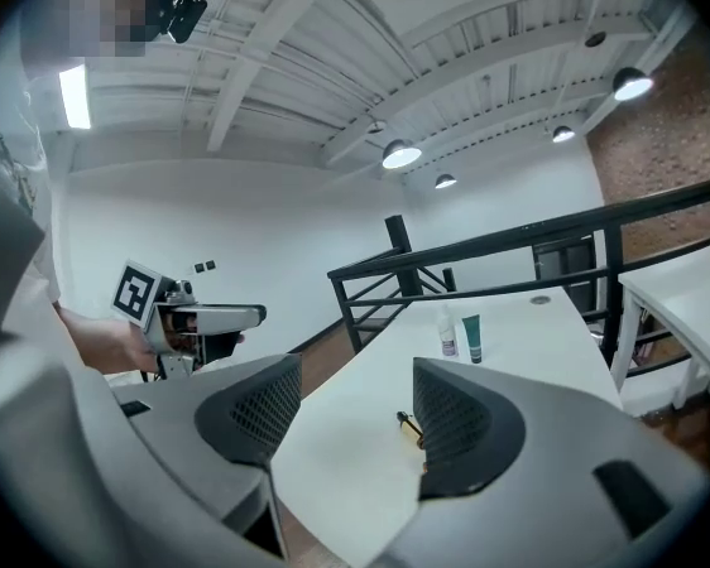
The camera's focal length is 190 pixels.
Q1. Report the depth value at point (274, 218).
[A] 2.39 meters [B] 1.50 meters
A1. A

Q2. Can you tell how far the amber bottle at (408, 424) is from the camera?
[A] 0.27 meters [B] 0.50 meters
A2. A

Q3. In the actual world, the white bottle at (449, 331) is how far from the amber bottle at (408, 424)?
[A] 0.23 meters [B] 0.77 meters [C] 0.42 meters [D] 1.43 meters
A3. A

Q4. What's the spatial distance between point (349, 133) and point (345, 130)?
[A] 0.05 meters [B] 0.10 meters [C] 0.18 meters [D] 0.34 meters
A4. B

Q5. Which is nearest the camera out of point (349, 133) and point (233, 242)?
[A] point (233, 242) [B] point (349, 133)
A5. A

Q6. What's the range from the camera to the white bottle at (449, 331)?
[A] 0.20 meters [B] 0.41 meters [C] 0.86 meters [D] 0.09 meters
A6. B

